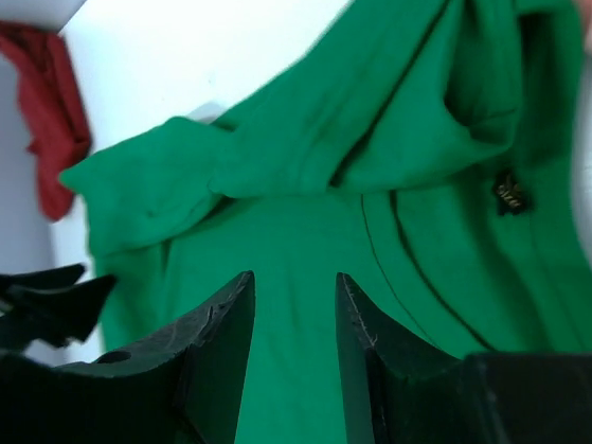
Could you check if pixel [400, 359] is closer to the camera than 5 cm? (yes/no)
No.
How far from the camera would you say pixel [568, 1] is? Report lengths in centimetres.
About 13.1 cm from the camera.
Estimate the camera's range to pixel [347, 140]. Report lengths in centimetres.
Estimated at 18.7 cm.
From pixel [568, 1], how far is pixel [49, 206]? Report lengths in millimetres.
~675 mm
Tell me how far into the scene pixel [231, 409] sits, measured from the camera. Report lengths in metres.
0.109 m, roughly.
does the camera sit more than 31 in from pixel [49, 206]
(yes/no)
No.
